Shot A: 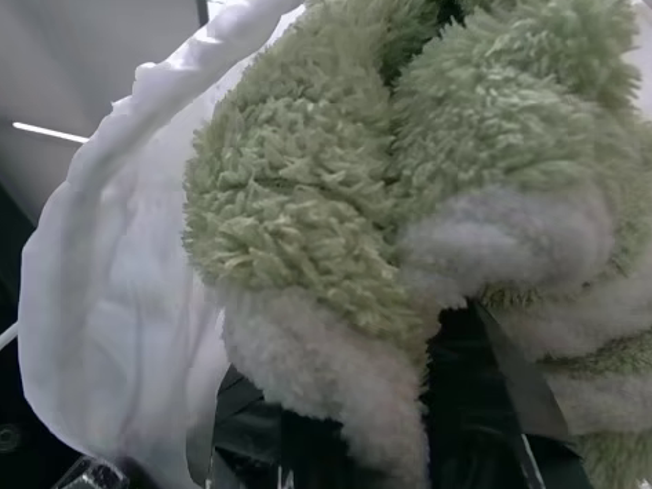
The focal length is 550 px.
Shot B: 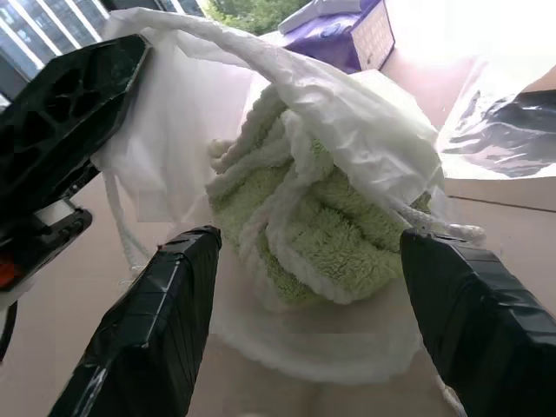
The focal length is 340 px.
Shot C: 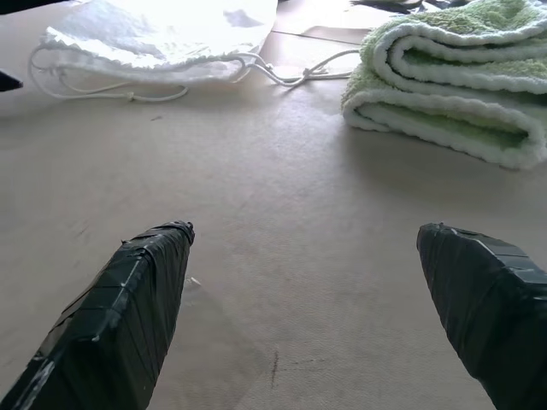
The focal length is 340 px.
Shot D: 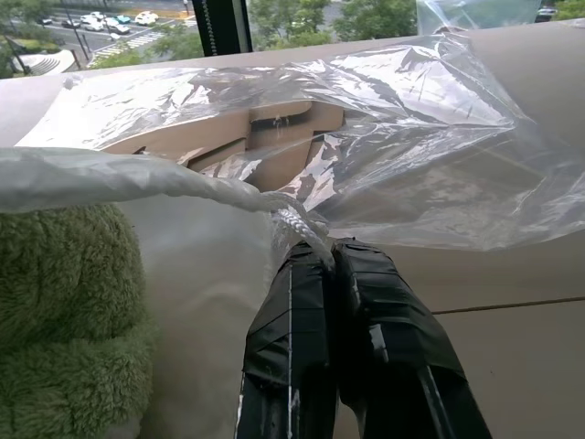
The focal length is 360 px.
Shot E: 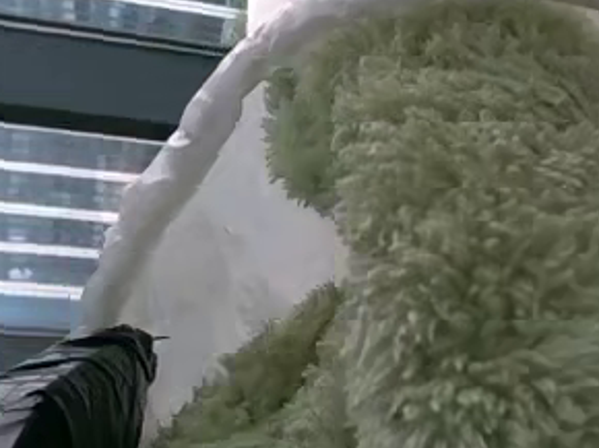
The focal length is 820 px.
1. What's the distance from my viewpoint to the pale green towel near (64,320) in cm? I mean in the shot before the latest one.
10.1 cm.
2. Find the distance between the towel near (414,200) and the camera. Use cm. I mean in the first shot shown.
6.4 cm.
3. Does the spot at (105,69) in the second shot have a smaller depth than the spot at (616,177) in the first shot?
No.
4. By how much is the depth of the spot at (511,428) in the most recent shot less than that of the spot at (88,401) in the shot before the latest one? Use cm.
3.5 cm.
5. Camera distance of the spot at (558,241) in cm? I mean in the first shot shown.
6.9 cm.
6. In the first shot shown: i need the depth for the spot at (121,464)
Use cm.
11.1 cm.
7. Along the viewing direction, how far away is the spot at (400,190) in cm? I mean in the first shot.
6.5 cm.
